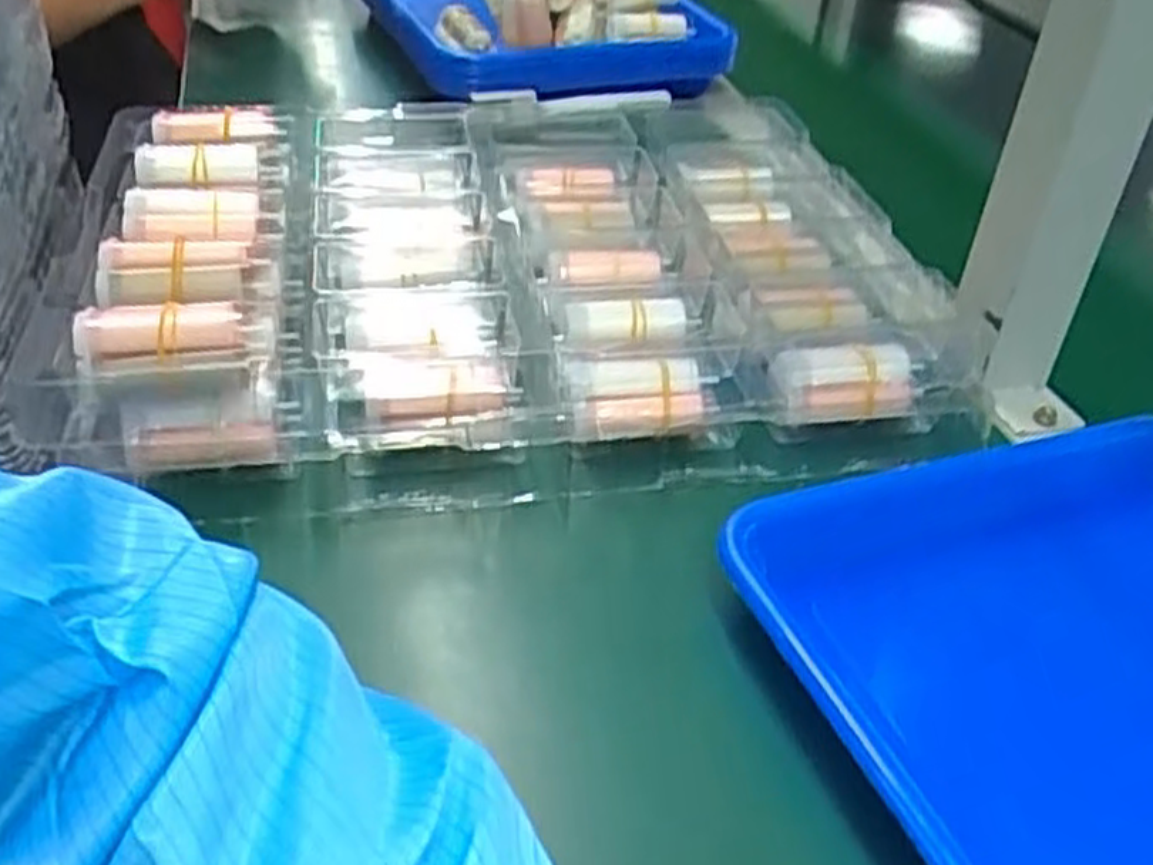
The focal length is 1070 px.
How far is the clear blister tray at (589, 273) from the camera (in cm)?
57.3
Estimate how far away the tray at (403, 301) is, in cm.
55.3
